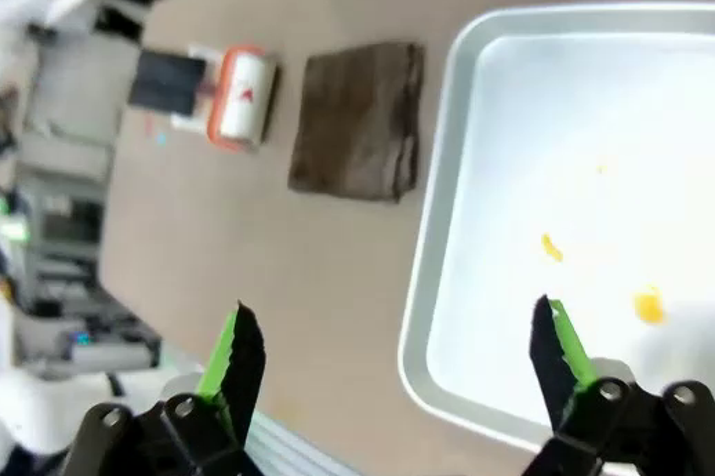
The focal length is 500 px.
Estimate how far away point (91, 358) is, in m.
2.01
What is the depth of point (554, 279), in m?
0.38
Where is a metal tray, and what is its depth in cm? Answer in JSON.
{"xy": [625, 133], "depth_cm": 36.2}
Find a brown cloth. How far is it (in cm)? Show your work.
Position in the image: (355, 151)
Opposite edges: (351, 197), (360, 47)
Size in pixels = sqrt((360 - 351)^2 + (197 - 47)^2) = 150 px
True size ≈ 16.3 cm
Distance from the camera = focal length * true size / size in pixels = 500 * 16.3 / 150 = 54.3 cm
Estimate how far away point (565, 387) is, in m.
0.10
